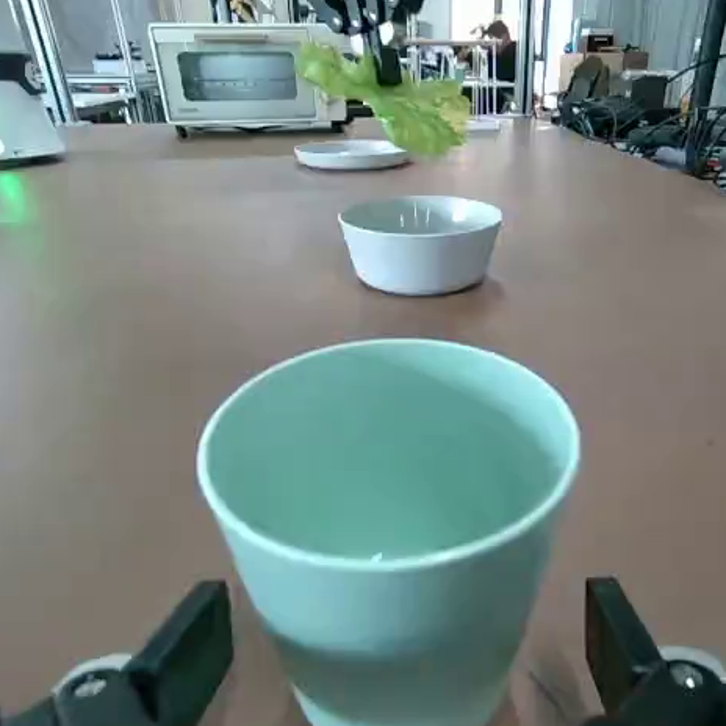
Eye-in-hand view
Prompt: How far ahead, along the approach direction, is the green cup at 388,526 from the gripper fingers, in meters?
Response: roughly 0.022 meters

